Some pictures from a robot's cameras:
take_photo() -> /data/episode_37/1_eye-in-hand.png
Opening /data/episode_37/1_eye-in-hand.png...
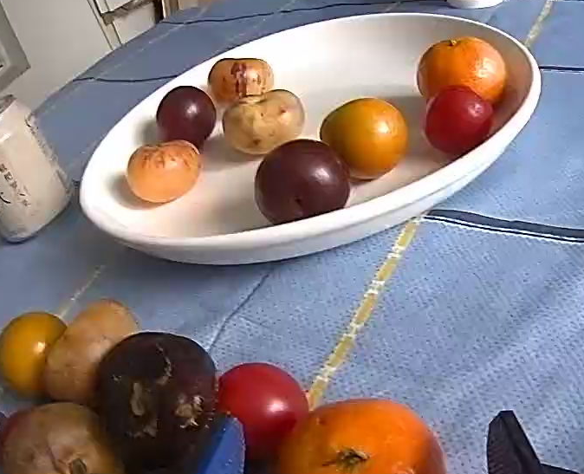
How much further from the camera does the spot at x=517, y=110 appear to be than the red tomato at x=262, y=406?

around 6.0 cm

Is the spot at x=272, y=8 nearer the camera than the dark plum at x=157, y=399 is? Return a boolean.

false

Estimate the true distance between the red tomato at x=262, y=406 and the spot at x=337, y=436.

around 3.5 cm

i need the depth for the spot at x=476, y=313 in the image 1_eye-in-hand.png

around 18.2 cm

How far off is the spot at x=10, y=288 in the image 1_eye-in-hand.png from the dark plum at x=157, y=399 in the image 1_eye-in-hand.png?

around 21.9 cm

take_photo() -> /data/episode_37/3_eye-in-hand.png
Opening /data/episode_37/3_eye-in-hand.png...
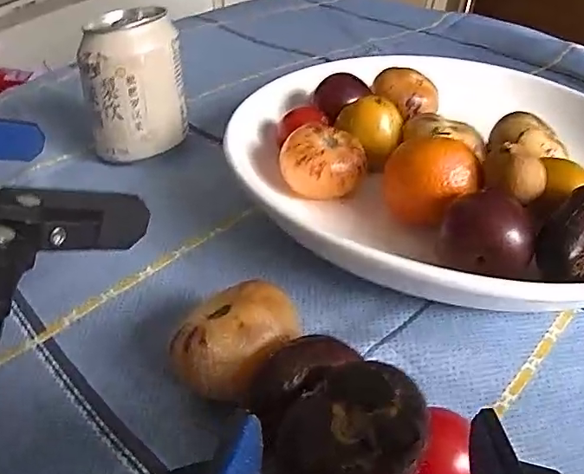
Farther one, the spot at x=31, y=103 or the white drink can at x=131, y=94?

the spot at x=31, y=103

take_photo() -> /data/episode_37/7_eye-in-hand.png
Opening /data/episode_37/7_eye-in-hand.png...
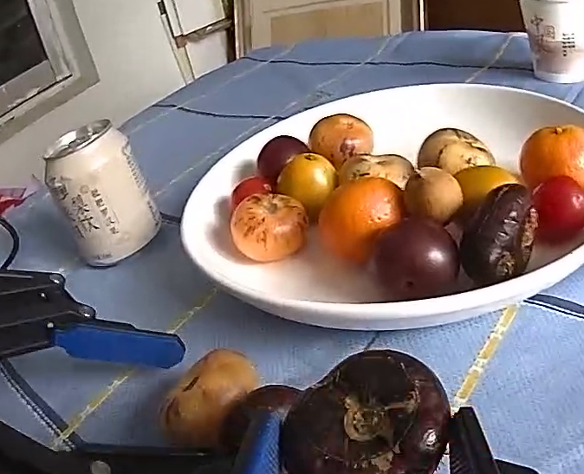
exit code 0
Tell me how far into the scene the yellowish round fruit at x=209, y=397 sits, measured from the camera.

around 19.2 cm

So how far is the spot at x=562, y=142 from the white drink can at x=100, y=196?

around 28.1 cm

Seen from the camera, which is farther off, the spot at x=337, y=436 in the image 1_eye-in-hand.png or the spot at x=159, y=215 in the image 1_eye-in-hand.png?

the spot at x=159, y=215 in the image 1_eye-in-hand.png

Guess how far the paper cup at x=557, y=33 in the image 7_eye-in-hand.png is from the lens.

around 41.0 cm

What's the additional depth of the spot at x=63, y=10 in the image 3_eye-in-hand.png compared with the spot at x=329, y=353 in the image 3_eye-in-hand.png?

around 107.7 cm

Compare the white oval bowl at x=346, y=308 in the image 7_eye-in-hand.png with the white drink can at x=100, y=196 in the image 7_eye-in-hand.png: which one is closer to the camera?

the white oval bowl

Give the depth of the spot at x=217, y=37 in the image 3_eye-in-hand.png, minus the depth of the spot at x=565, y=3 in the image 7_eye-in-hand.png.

14.5 cm

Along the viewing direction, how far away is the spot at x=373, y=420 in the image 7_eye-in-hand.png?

around 11.1 cm

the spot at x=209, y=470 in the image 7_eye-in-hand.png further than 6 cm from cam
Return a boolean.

true

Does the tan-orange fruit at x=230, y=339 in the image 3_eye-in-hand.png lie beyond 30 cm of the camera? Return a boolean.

false

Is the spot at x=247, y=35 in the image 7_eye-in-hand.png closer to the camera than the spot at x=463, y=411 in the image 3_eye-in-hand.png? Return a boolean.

false

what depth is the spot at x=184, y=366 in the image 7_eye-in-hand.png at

around 25.8 cm

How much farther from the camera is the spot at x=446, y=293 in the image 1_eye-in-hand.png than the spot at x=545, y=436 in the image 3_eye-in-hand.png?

3.3 cm

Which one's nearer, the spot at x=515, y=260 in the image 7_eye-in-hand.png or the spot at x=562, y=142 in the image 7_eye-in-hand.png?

the spot at x=515, y=260 in the image 7_eye-in-hand.png

